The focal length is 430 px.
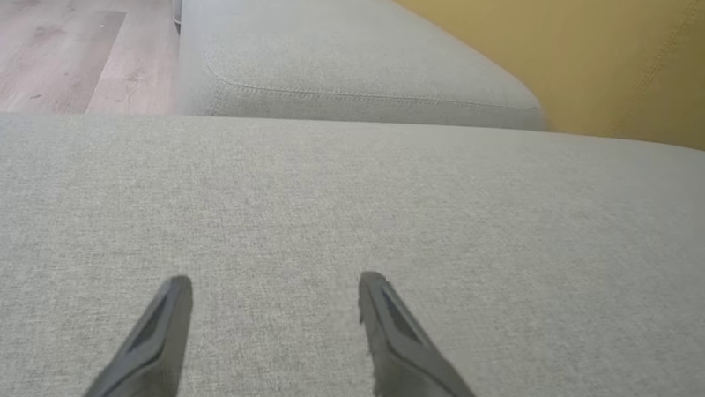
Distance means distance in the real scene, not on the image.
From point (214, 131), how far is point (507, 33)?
75.9cm

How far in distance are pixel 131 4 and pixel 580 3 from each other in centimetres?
216.0

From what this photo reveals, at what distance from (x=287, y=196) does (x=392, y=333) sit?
7.63 inches

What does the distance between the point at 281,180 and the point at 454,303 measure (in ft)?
0.44

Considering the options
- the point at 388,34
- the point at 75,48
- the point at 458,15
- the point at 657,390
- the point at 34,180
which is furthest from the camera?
the point at 75,48

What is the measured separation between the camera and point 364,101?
62.6 centimetres

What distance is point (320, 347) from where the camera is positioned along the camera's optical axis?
0.593ft

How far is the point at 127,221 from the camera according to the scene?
0.714 feet

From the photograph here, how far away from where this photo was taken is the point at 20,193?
0.22 m

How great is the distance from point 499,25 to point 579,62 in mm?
229

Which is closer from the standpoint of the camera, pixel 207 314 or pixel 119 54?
pixel 207 314

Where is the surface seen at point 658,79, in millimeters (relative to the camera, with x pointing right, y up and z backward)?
(424, 163, -693)

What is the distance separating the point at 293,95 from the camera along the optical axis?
0.59 meters

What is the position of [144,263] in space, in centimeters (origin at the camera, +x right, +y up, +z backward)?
(-10.1, -3.1, -19.6)

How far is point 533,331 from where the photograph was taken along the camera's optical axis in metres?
0.22

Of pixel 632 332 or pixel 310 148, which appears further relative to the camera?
pixel 310 148

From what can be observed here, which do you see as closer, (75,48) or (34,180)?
(34,180)

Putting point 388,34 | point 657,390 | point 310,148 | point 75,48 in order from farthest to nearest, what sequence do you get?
point 75,48 > point 388,34 > point 310,148 > point 657,390

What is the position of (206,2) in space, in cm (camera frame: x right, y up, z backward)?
(-30.4, 41.0, -90.7)

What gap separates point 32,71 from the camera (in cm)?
127.5

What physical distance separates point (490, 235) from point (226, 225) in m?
0.16

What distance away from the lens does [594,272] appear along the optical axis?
0.898 ft

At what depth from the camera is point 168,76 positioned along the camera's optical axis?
145.6cm
